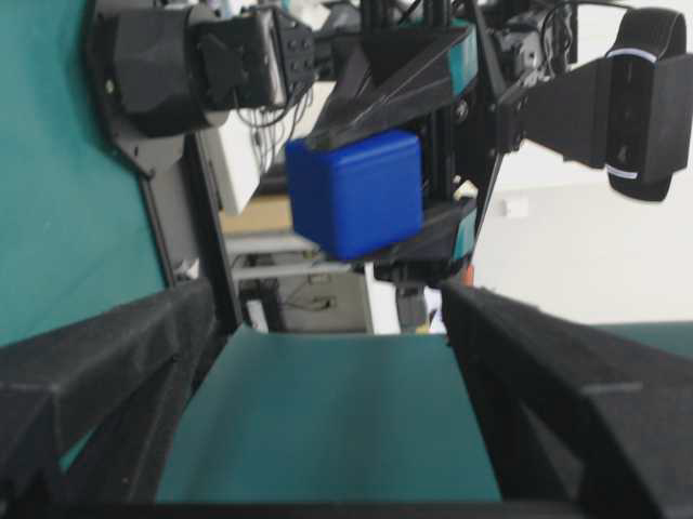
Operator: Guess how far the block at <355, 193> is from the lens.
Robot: about 24.9cm
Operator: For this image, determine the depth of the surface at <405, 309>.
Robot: about 222.7cm
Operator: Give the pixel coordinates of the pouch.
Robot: I don't see any pouch in this image.
